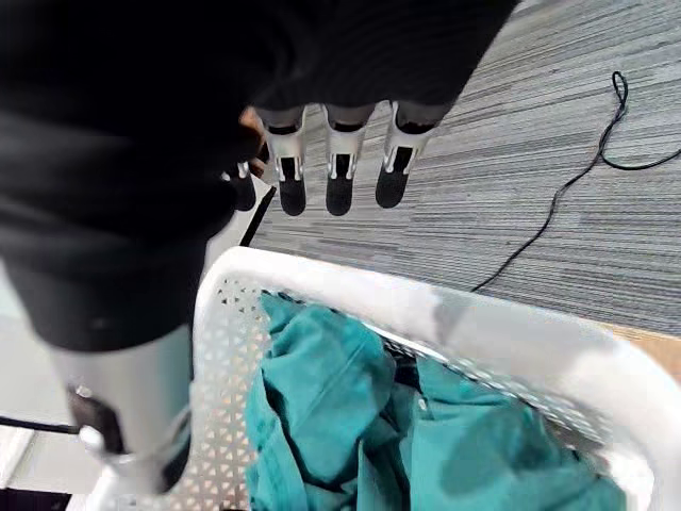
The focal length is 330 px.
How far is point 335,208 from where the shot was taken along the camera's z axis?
0.184 meters

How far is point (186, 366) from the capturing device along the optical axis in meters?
0.088

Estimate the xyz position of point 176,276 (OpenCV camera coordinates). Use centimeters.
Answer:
(-3.2, 0.0, 6.9)

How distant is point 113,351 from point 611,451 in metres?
0.217

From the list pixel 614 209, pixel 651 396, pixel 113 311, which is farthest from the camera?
pixel 614 209

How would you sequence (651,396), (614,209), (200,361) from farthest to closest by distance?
(614,209), (200,361), (651,396)

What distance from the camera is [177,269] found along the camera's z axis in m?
0.068

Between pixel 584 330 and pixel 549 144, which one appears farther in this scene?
pixel 549 144

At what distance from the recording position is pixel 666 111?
728 millimetres

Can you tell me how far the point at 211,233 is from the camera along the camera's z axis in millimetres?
69

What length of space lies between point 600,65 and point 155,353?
1.248m

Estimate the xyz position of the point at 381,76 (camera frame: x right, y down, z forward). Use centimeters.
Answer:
(1.0, -4.2, 7.0)

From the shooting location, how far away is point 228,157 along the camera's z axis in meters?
0.062

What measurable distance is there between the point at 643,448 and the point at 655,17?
1.213m

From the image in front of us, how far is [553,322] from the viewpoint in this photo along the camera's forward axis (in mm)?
143

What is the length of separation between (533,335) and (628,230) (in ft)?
2.584

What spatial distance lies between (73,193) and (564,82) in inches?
49.38

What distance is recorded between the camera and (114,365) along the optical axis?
0.074 meters

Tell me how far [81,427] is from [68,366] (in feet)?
0.076

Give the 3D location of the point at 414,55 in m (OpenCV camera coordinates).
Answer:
(0.016, -0.044, 0.067)

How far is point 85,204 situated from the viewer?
52 millimetres

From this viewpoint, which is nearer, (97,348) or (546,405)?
(97,348)

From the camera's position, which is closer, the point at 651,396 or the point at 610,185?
the point at 651,396
